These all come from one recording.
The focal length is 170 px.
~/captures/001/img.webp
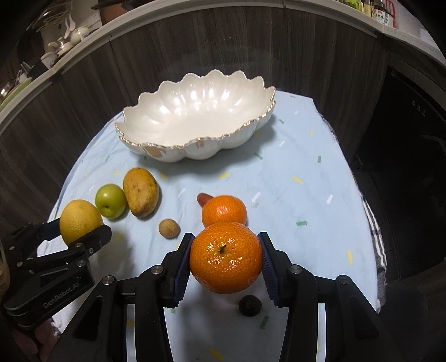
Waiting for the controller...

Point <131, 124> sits 0.268 metres from the camera.
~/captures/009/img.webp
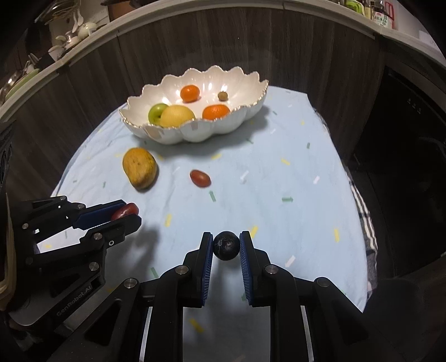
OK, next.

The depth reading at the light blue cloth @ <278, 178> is 0.209 metres.
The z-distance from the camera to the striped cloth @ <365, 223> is 0.163 metres.
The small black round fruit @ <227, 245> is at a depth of 0.109 metres.
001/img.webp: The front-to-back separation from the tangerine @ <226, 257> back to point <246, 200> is 0.117 metres.
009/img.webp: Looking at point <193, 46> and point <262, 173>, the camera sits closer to point <262, 173>.
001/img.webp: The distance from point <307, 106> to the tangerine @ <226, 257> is 0.356 metres.
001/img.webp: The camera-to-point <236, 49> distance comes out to 0.397 metres.
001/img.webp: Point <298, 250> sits 0.159 metres from the camera.
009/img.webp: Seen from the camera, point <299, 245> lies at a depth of 0.156 metres.
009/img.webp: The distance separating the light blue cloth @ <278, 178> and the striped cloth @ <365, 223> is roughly 0.133 metres.
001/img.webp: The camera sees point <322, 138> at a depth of 0.247 metres.
